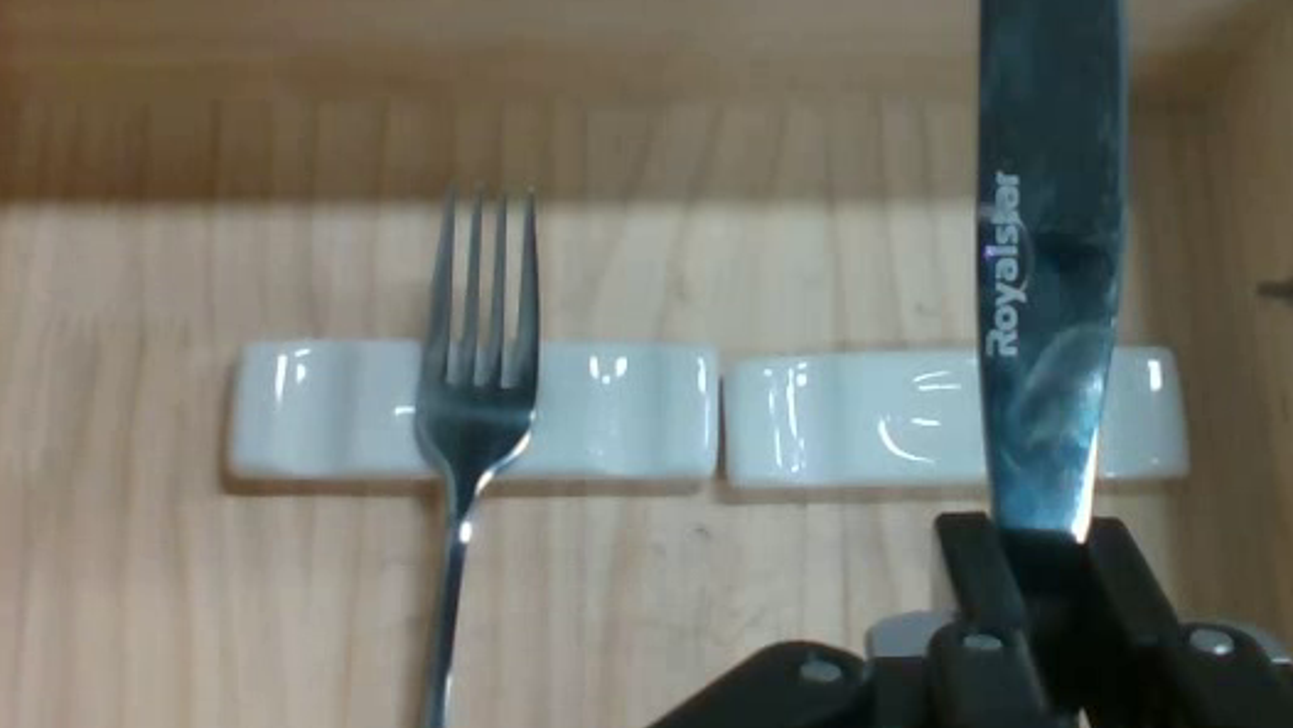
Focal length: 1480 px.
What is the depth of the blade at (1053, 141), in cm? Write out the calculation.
Actual span ≈ 1.7 cm
Opposite edges: (979, 141), (1124, 141)
Apparent span = 1124 - 979 = 145 px
Distance from the camera = focal length × actual span / apparent span = 1480 × 1.7 / 145 = 17.4 cm
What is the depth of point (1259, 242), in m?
0.375
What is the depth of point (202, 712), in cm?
34.6
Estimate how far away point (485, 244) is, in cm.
38.4
